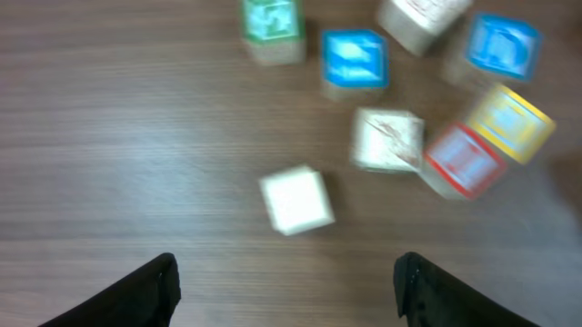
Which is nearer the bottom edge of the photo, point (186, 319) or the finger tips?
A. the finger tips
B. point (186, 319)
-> B.
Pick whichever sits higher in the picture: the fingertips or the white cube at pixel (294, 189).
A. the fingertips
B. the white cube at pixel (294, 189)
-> B.
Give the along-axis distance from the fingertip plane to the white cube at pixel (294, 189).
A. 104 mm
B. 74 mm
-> B.
